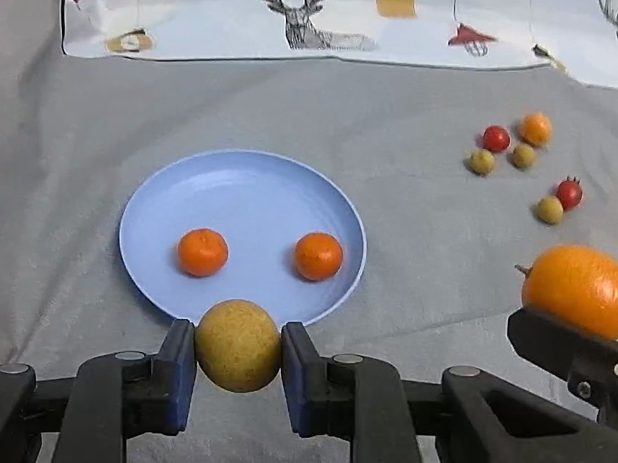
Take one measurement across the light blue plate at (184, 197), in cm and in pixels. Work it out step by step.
Actual size: about 19.9 cm
Opposite edges: (118, 234), (366, 240)
Size in pixels = sqrt((366 - 118)^2 + (240 - 234)^2) = 248 px
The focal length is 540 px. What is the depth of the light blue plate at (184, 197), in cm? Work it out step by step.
Depth = focal length * actual size / size in pixels = 540 * 19.9 / 248 = 43.3 cm
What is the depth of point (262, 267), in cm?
42.7
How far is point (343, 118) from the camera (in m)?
0.581
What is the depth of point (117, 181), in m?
0.481
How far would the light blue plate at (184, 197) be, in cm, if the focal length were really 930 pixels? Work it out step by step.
Depth = focal length * actual size / size in pixels = 930 * 19.9 / 248 = 74.6 cm
